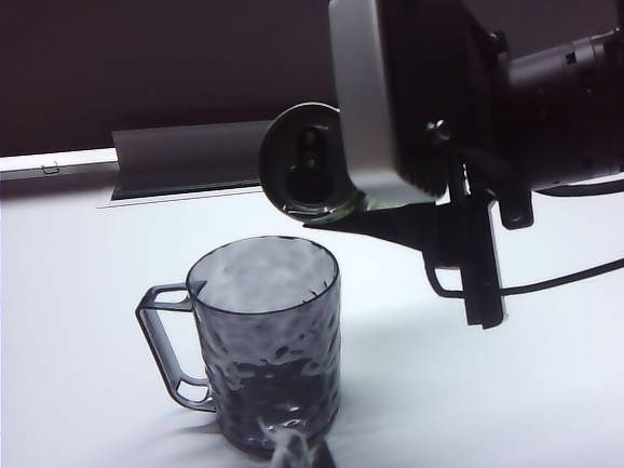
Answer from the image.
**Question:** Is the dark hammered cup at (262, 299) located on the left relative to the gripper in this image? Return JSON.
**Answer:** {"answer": true}

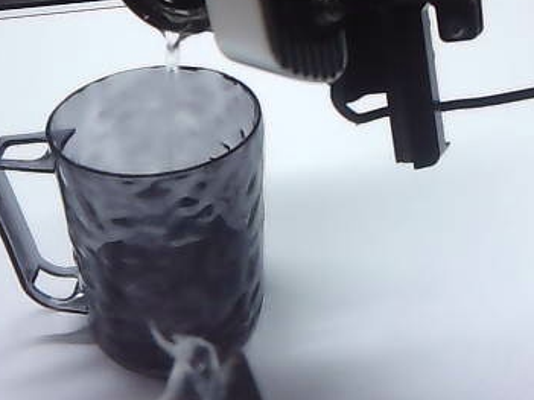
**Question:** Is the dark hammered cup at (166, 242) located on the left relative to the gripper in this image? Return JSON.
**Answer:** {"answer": true}

